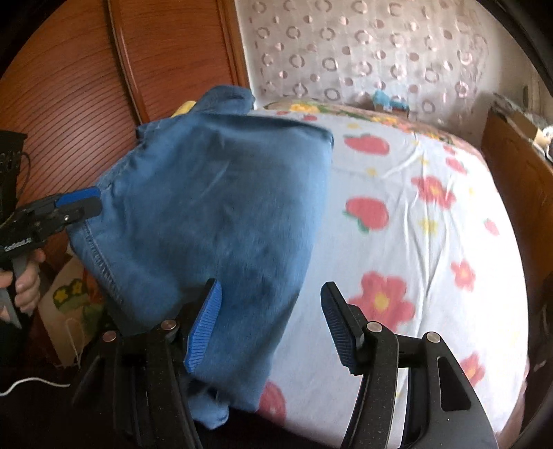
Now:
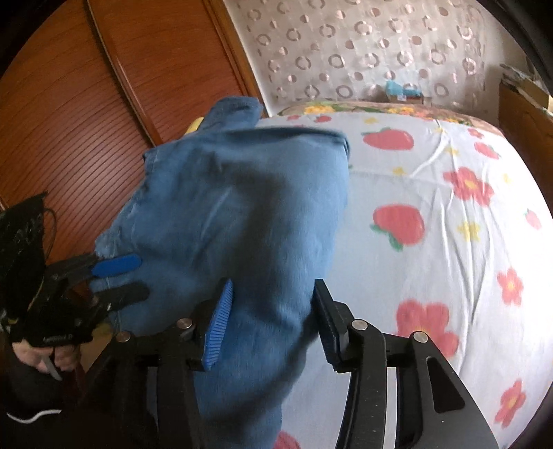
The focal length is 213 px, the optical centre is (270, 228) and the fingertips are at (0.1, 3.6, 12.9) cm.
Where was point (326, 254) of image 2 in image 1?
[310, 232]
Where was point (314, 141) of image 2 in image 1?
[306, 134]
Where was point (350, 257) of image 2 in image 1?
[324, 234]
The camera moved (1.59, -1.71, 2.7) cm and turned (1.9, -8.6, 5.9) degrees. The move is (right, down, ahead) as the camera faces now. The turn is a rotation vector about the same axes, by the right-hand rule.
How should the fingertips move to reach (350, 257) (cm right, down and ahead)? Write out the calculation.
In image 1: (324, 234)
Lens distortion: too large to triangulate
Depth by eye ≈ 14.9 cm
Right of the camera ≈ 6.0 cm
Down from the camera ≈ 2.1 cm
Offset = (right, down, depth) - fingertips = (6.0, 2.1, 14.9) - (0.1, 3.6, 12.9) = (5.9, -1.5, 2.0) cm
Between the fingers? no
